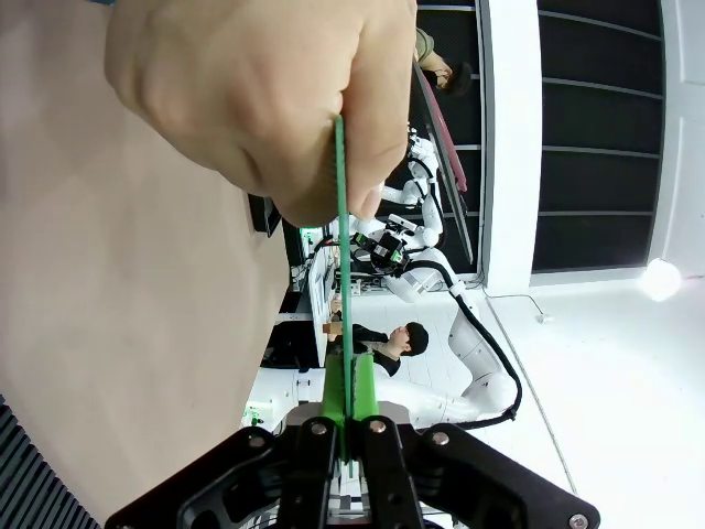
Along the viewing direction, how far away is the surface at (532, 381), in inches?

Somewhere near 138.4 inches.

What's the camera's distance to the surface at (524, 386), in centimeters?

The camera is 348.7 centimeters from the surface at (524, 386).

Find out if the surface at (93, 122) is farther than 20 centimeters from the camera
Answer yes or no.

Yes

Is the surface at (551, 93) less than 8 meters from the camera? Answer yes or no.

Yes

